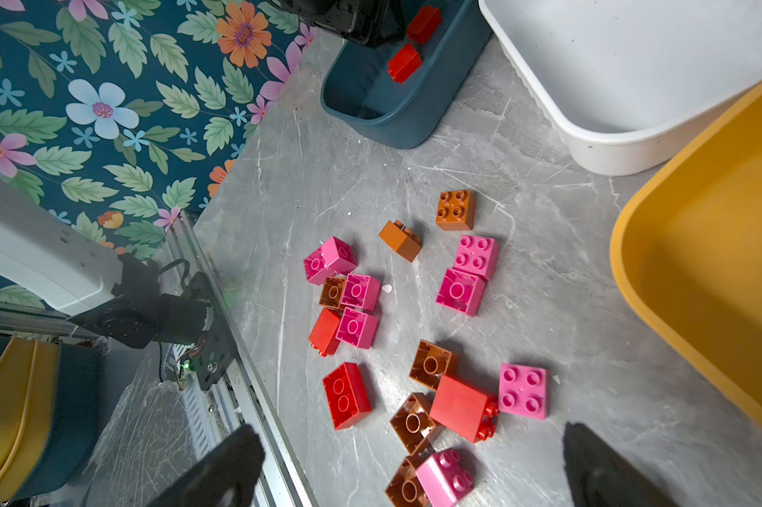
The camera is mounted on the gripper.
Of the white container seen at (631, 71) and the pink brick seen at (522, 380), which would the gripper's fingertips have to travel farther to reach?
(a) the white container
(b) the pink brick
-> a
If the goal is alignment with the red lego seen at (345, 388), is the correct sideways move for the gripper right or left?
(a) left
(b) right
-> a
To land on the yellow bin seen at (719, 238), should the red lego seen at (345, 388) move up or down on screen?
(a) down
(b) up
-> b
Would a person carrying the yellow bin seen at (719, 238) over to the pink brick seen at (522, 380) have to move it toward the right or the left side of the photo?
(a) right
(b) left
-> b
